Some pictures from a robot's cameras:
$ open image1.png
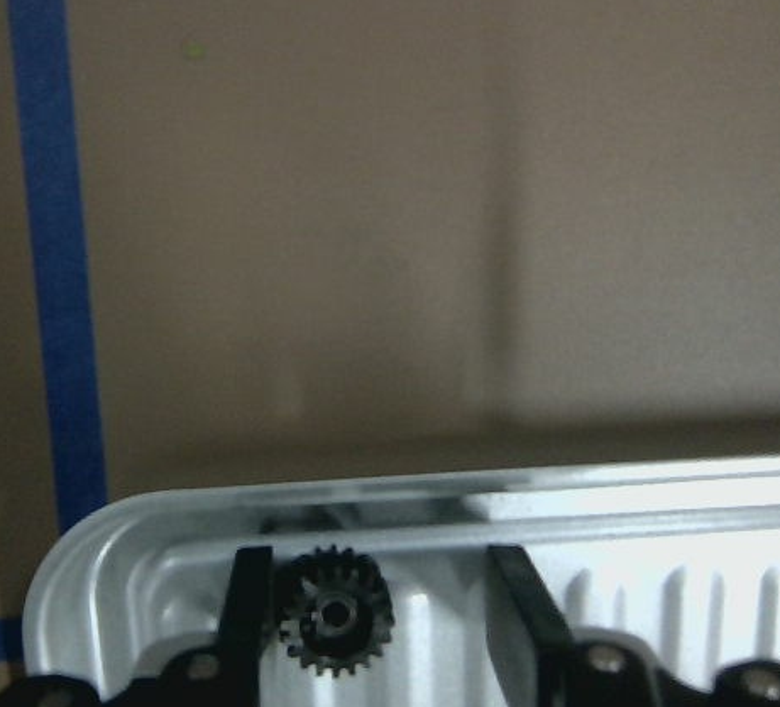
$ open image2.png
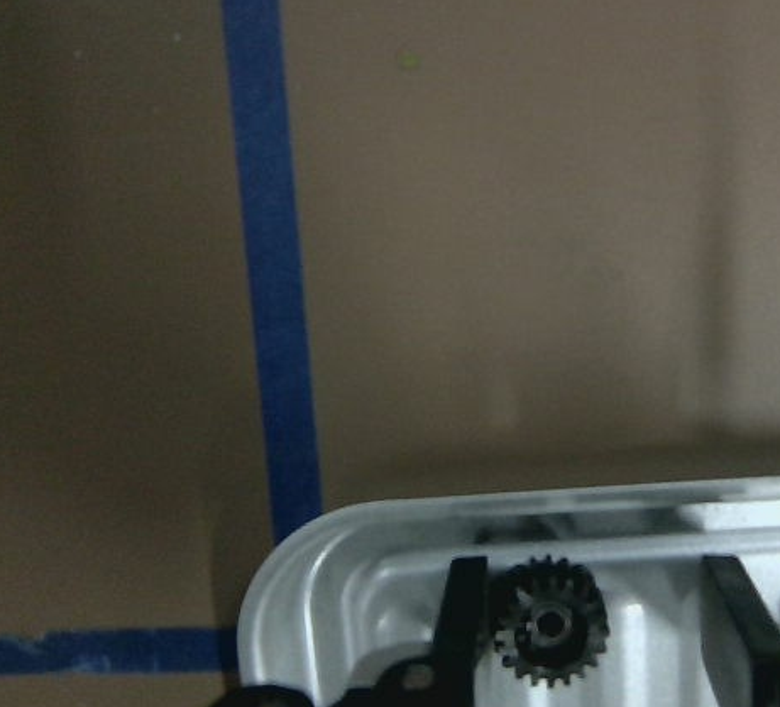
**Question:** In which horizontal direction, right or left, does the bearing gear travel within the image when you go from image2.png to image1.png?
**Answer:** left

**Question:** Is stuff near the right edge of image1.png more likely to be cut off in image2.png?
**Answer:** yes

